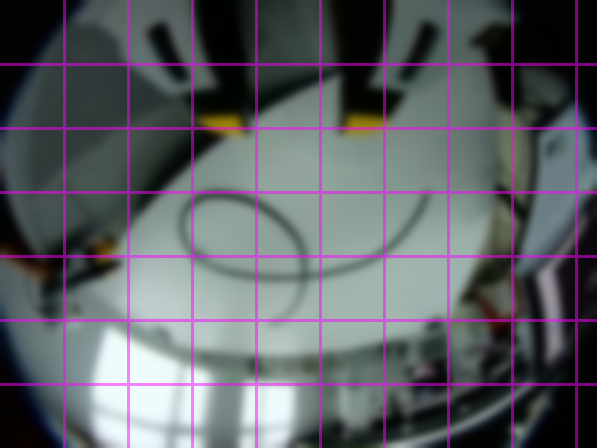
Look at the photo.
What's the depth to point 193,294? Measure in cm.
52 cm

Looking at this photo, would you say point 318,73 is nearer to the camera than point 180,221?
yep

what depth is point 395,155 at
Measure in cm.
22 cm

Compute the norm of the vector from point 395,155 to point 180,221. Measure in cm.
36 cm

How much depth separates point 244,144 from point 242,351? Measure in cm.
88 cm

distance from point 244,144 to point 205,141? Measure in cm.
6 cm

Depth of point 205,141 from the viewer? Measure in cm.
22 cm

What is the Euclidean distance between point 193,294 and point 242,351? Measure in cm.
89 cm

